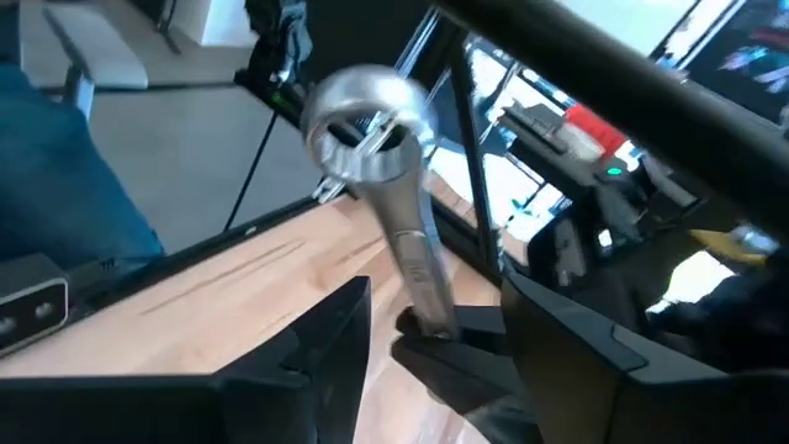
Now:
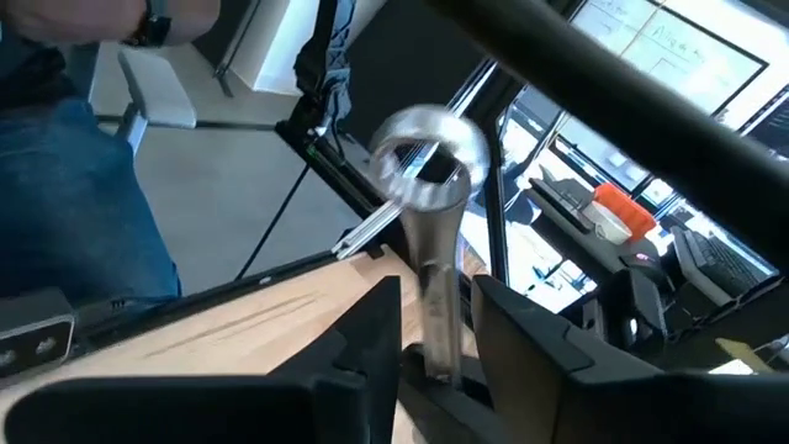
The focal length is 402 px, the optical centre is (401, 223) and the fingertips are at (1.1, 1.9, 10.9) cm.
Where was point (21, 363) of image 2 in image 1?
[22, 330]
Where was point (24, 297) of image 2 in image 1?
[10, 262]
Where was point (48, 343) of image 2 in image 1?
[45, 308]
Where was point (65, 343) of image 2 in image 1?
[63, 307]
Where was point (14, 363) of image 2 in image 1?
[15, 329]
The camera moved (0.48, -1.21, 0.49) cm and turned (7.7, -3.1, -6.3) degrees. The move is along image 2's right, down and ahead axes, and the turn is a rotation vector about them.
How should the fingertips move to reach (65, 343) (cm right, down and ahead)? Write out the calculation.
Match in image 1: (63, 307)
Lens distortion: small, but the shift is too small to rely on once the turn is undone
Estimated depth ≈ 24.6 cm
Right of the camera ≈ -20.8 cm
Down from the camera ≈ 7.5 cm
From the fingertips = (right, down, depth) - fingertips = (-20.8, 7.5, 24.6) - (1.1, 1.9, 10.9) = (-21.9, 5.6, 13.7) cm
Between the fingers? no
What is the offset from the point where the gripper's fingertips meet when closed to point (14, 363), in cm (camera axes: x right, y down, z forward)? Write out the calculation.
Match in image 1: (15, 329)
Lens distortion: small
Without the rotation = (15, 329) rotated by (-7.7, 3.1, 6.3) degrees = (30, 340)
Disparity in y = 340 - 363 = -23 px
Pixels from centre = 340 - 223 = 117 px
Depth = (focal length · move down - pixels from centre · move ahead) / disparity = (402 · (-1.21) - 117 · 0.49) / (-23) = (-486.42 - 57.33) / (-23) = -543.75 / (-23) = 23.6 cm
Right of the camera ≈ -23.0 cm
Down from the camera ≈ 8.3 cm
From the fingertips = (right, down, depth) - fingertips = (-23.0, 8.3, 23.6) - (1.1, 1.9, 10.9) = (-24.1, 6.4, 12.7) cm
Between the fingers? no
